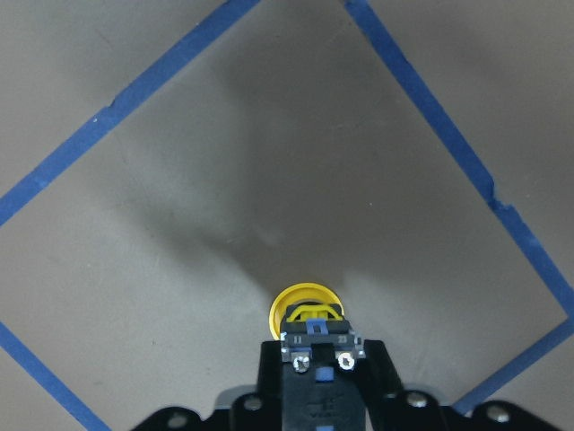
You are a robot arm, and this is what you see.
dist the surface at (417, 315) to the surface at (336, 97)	0.121 meters.
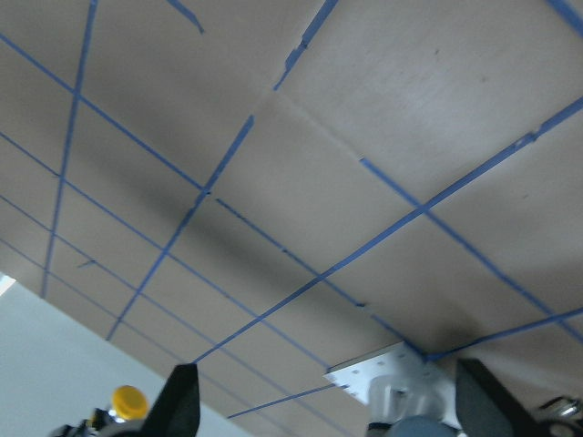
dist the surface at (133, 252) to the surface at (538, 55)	0.805 meters.
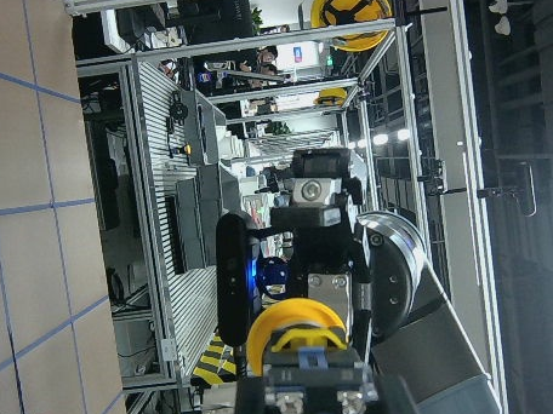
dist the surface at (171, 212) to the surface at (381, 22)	1.017 meters.
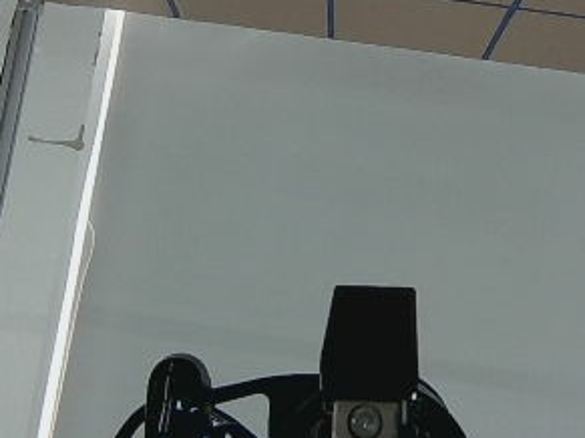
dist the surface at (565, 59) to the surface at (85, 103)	1.534 meters.
